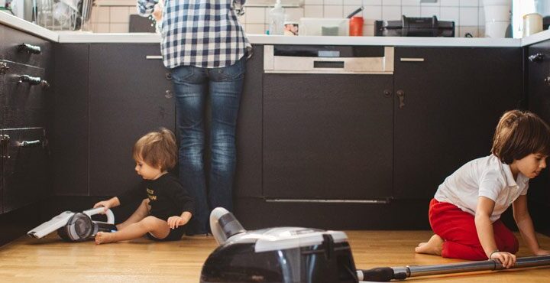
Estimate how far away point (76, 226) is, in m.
2.812
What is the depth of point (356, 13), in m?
3.635
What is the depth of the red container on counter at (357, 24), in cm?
381.8
